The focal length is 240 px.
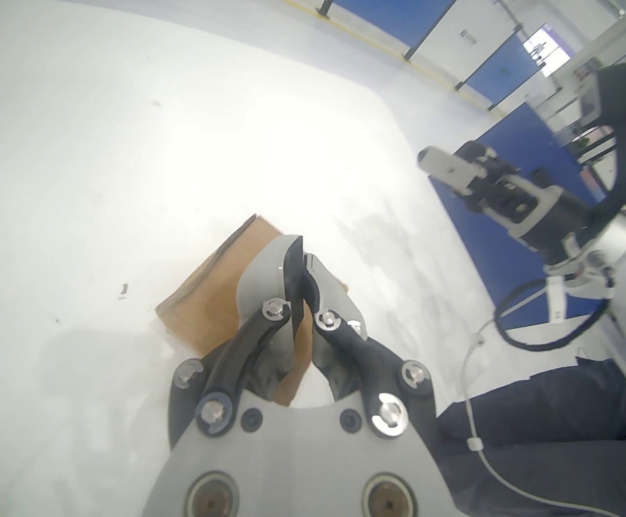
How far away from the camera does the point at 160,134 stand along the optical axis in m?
0.236

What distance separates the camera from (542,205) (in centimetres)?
17.9

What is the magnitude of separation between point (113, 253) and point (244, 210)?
120 millimetres

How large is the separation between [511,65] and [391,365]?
18.005ft

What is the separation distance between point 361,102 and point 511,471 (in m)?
0.943

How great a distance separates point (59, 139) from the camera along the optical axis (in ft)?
0.613

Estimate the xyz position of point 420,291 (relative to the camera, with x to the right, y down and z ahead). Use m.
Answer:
(0.164, 0.047, 0.326)

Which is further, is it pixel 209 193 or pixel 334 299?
pixel 209 193

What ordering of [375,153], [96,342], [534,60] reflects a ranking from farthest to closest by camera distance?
1. [534,60]
2. [375,153]
3. [96,342]

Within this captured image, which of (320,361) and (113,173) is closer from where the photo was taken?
(320,361)

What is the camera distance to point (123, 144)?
213 mm

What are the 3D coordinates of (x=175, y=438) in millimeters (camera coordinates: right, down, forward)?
(-35, 49, 60)

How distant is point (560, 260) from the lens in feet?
0.619

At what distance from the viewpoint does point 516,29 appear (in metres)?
2.785

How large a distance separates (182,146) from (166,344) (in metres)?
0.198

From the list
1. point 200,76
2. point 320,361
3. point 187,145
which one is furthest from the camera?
point 200,76

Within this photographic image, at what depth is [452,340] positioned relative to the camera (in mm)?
318

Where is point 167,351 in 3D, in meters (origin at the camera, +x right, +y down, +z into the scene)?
(-0.099, 0.068, 0.167)

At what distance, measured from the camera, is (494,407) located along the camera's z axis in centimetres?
70.3

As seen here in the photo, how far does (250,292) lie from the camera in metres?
0.107

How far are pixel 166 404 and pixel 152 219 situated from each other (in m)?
0.145

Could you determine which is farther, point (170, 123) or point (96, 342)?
point (170, 123)

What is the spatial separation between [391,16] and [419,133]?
158.0 centimetres
